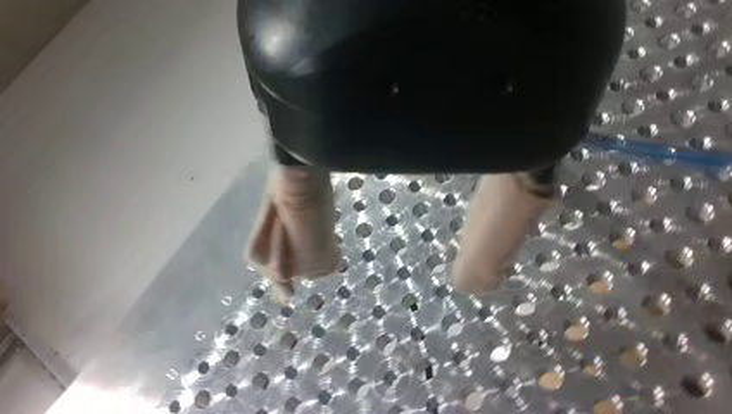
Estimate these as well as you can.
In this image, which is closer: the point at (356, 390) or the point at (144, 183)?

the point at (356, 390)

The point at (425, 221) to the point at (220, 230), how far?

4.4 in

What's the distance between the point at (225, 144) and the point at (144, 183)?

9.7 in

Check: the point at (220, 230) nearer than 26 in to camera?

yes

